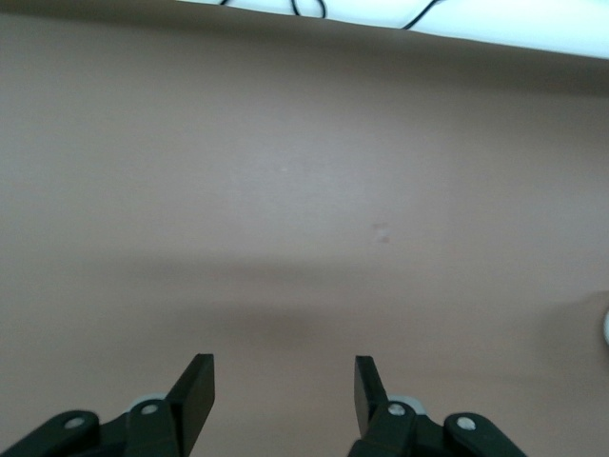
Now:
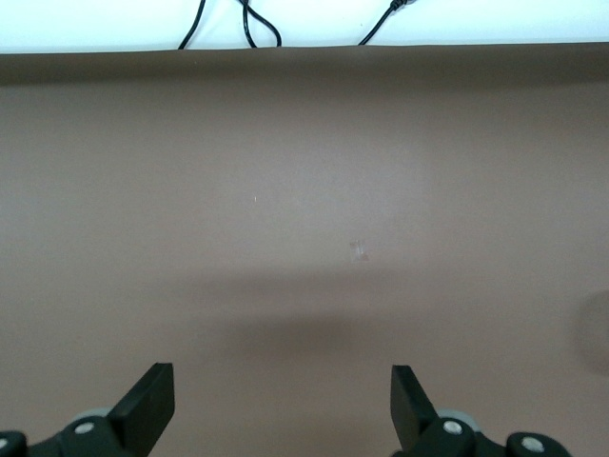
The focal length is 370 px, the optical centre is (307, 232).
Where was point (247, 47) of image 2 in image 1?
[292, 13]
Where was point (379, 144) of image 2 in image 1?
[411, 130]
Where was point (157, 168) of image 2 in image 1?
[184, 127]
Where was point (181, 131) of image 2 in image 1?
[213, 92]
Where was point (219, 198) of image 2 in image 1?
[247, 165]
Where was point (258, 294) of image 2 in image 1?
[277, 266]
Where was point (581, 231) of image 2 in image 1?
[583, 235]
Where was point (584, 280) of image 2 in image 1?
[580, 280]
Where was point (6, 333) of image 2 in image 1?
[1, 285]
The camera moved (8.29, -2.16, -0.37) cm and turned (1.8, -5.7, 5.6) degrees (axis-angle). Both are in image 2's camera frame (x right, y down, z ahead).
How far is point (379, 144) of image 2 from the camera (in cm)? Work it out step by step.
Match in image 1: (411, 130)
Lens distortion: small
Without the rotation = (411, 130) rotated by (-1.8, 5.7, -5.6) degrees = (441, 128)
Parallax in x = 441 - 379 = 62 px
Pixels from centre = 441 - 307 = 134 px
Depth = (focal length * move right - pixels from centre * move ahead) / parallax = (370 * 8.29 - 134 * (-0.37)) / 62 = (3067.3 - (-49.58)) / 62 = 3116.88 / 62 = 50.3 cm
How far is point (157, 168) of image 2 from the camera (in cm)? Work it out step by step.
Match in image 1: (184, 127)
Lens distortion: small
Without the rotation = (184, 127) rotated by (-1.8, 5.7, -5.6) degrees = (216, 152)
Parallax in x = 216 - 157 = 59 px
Pixels from centre = 216 - 307 = -91 px
Depth = (focal length * move right - pixels from centre * move ahead) / parallax = (370 * 8.29 - (-91) * (-0.37)) / 59 = (3067.3 - 33.67) / 59 = 3033.63 / 59 = 51.4 cm
